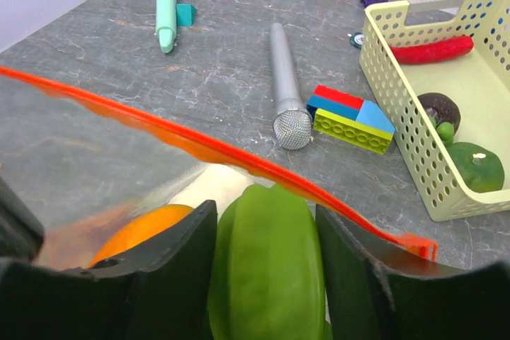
fingertip-to-red chilli distance: 442 millimeters.
